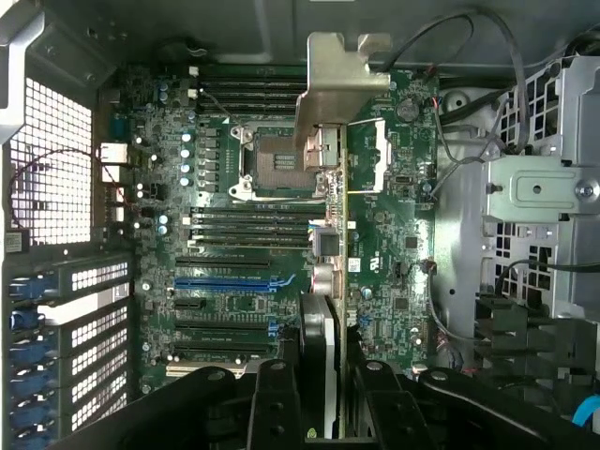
the motherboard at (234, 159) vs the gpu at (339, 281) nearer camera:
the gpu
d(the point at (427, 193), the drive cage at (544, 196)):
9.8 cm
measured depth of the processor socket at (267, 159):
34.5 cm
